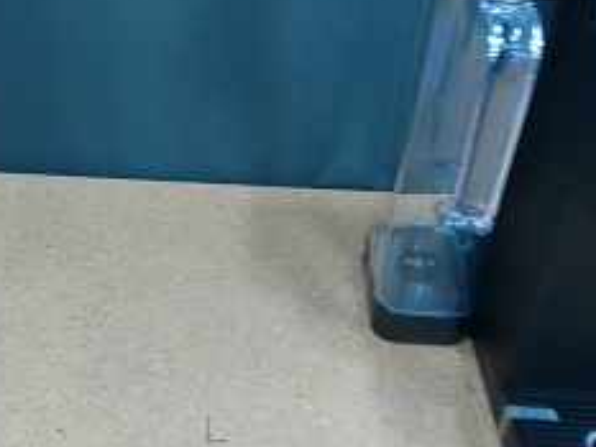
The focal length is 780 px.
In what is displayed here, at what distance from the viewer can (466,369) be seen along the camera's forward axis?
0.590 meters

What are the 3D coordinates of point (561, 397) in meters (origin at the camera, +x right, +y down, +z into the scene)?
(0.180, 0.119, 0.537)

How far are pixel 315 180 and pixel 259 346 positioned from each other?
0.236 meters

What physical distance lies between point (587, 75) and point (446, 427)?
0.256 meters

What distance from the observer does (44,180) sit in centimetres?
74.2

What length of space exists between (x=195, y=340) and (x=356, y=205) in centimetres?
23.6

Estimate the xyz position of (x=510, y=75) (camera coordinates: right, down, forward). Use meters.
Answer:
(0.116, -0.081, 0.429)

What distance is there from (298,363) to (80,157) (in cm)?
32.0

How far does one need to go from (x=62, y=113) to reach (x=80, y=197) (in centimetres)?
8.1

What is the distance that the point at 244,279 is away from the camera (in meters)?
0.651

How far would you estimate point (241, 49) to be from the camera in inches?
27.69

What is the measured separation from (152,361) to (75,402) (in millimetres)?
61

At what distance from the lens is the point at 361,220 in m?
0.733

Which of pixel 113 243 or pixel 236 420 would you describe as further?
pixel 113 243

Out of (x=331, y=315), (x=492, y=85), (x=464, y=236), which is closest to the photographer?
(x=492, y=85)

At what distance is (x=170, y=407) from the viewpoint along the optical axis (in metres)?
0.538

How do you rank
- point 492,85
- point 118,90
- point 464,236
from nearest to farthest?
point 492,85 < point 464,236 < point 118,90

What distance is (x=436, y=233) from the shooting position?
55.5 centimetres

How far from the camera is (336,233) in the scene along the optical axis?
71.3 cm

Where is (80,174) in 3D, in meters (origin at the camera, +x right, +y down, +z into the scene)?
(-0.211, -0.047, 0.762)

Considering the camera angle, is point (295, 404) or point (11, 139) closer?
point (295, 404)

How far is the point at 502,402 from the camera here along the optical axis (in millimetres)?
536
